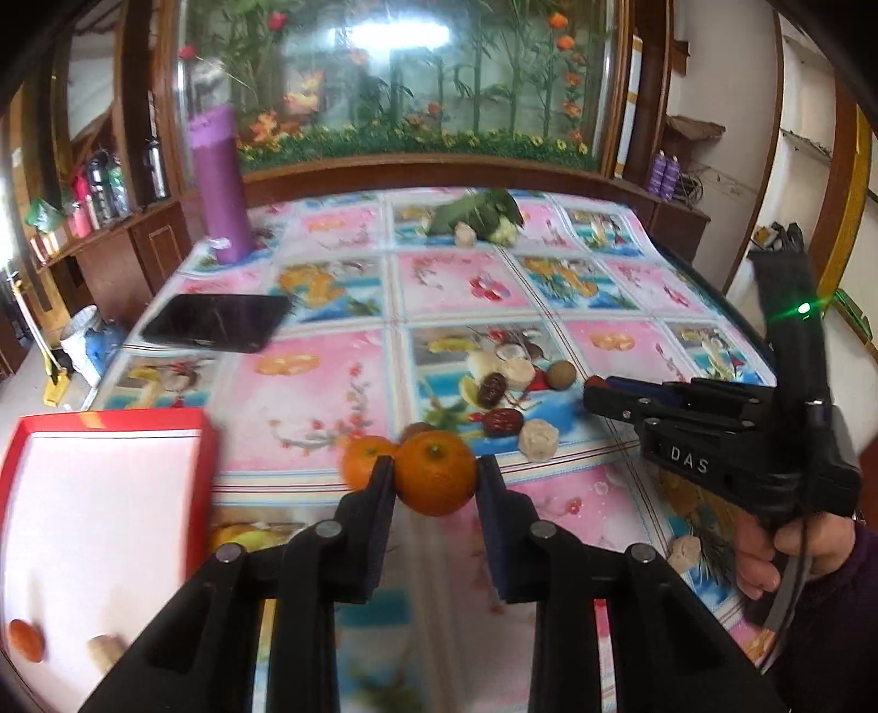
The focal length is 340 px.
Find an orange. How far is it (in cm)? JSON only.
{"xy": [434, 466], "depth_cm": 11.2}
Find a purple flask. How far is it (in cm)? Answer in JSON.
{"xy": [212, 132], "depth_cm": 25.3}
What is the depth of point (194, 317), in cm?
27.4
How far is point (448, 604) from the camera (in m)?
0.140
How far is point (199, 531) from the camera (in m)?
0.138
